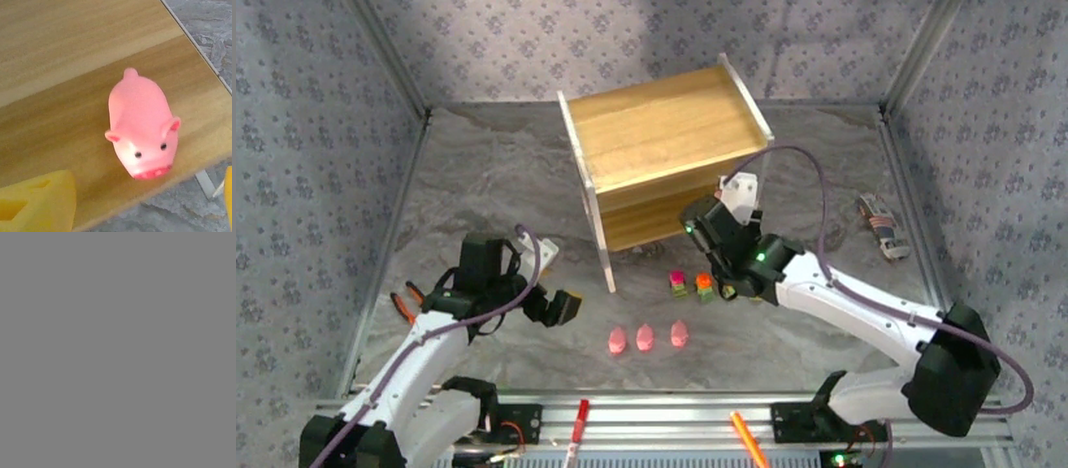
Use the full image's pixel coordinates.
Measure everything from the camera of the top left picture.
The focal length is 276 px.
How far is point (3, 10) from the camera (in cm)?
20.4
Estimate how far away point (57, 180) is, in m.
0.08
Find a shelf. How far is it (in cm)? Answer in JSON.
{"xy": [26, 49], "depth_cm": 18.1}
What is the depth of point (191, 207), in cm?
26.8
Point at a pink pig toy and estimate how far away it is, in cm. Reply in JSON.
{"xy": [139, 128], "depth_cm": 11.8}
